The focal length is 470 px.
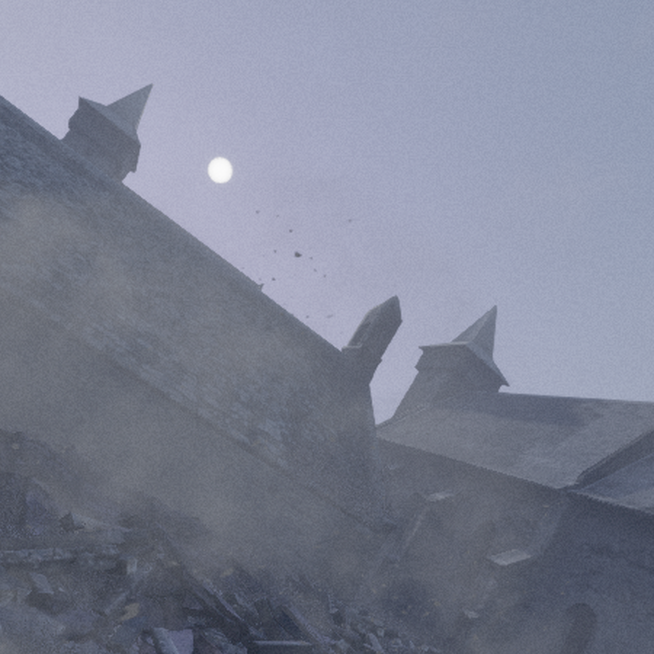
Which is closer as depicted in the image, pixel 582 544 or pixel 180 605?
pixel 180 605

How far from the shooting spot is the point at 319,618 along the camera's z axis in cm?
1043

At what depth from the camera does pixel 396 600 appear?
18.0 metres

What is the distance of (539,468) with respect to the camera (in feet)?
59.9

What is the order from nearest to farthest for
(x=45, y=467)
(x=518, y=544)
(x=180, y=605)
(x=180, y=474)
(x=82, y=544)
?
(x=82, y=544), (x=180, y=605), (x=45, y=467), (x=180, y=474), (x=518, y=544)

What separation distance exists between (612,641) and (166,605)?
12931 mm

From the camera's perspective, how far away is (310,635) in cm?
858

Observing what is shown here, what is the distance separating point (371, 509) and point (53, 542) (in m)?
11.8

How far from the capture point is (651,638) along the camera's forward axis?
1248 cm

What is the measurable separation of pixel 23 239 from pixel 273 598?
39.5ft

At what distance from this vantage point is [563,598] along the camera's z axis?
14.6m

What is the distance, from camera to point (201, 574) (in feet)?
26.8

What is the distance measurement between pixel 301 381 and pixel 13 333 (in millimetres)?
10306

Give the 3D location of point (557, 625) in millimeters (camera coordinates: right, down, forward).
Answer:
(6852, 9048, 14223)

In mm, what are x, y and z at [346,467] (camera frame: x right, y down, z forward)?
(644, 5161, 16759)

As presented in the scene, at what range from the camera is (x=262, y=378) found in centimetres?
1678

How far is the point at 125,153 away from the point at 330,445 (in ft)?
79.2

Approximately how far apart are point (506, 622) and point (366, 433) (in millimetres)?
7767

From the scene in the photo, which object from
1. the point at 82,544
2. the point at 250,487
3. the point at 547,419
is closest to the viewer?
the point at 82,544

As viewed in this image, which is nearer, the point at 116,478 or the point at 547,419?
the point at 116,478

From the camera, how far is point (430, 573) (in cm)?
1827

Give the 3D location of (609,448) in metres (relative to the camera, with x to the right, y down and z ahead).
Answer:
(10.36, 4.62, 18.31)

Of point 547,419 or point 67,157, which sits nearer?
point 67,157
